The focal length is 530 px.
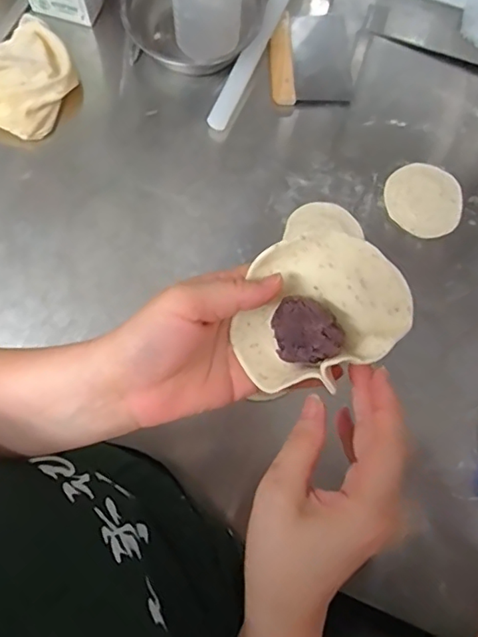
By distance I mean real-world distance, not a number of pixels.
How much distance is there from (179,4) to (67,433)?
0.573 meters

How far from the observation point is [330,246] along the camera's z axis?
301 millimetres

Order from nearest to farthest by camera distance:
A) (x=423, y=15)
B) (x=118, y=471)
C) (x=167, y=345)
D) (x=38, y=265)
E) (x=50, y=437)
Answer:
(x=167, y=345) < (x=50, y=437) < (x=118, y=471) < (x=38, y=265) < (x=423, y=15)

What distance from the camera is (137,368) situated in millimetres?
284

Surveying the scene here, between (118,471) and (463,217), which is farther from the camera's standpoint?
(463,217)

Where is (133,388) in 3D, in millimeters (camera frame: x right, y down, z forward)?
(-58, 38, 291)

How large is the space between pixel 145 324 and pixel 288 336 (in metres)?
0.080

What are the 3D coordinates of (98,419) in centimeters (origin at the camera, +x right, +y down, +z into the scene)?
(-8.0, 5.8, 30.4)

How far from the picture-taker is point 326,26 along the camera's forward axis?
36.09 inches

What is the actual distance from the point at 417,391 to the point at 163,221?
1.271 ft

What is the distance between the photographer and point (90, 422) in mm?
307

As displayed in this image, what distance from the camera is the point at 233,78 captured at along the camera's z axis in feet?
2.369

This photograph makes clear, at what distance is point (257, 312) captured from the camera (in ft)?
1.030

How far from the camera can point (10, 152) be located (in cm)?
70.7

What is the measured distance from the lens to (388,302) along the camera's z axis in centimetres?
30.0

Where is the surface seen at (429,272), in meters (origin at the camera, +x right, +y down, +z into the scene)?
(0.246, -0.060, 0.680)

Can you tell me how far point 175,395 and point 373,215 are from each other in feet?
1.585

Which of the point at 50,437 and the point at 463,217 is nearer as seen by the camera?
the point at 50,437

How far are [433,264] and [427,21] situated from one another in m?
0.383

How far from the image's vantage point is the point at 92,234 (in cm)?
67.7

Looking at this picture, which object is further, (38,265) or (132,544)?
(38,265)

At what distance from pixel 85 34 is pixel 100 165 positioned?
0.216m

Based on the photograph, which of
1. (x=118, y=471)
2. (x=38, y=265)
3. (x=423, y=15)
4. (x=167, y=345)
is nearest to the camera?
(x=167, y=345)
